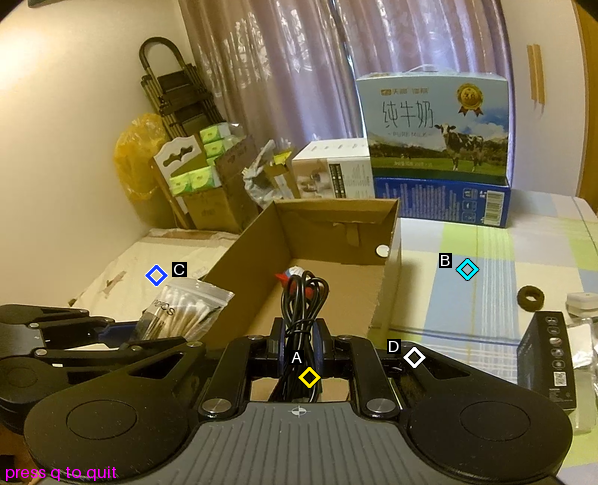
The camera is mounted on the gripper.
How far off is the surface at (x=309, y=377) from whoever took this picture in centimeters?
Around 11.2 cm.
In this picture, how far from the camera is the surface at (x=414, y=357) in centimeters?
Around 7.8 cm.
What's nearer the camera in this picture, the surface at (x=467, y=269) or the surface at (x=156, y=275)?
The surface at (x=467, y=269).
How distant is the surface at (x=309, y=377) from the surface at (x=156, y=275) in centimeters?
Around 123.4 cm.
